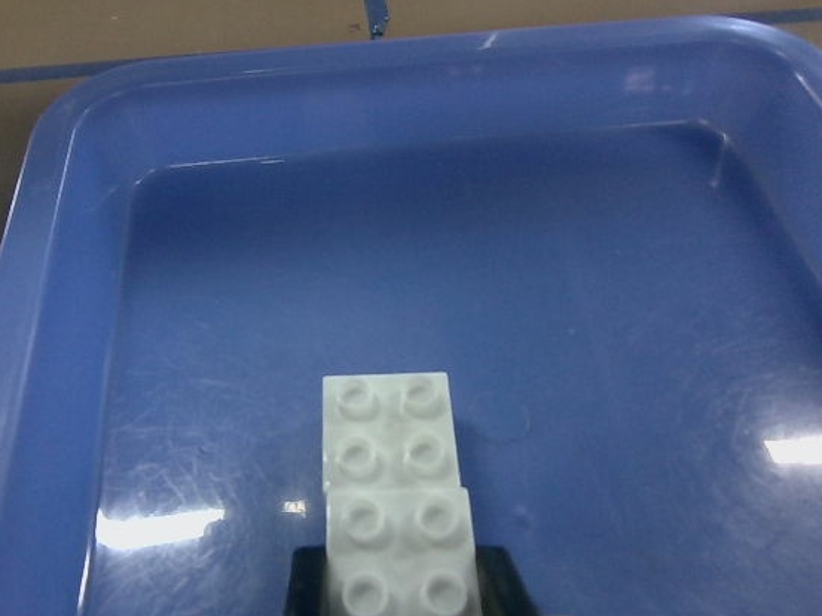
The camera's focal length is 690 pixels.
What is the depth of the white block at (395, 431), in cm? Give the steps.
Physical size ≈ 3.2 cm
Edge pixels: (322, 434), (452, 429)
Size in pixels = √((452 - 322)² + (434 - 429)²) = 130 px
Distance = focal length · physical size / size in pixels = 690 · 3.2 / 130 = 17.0 cm
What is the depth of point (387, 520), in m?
0.153
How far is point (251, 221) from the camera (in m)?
0.239
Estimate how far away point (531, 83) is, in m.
0.247
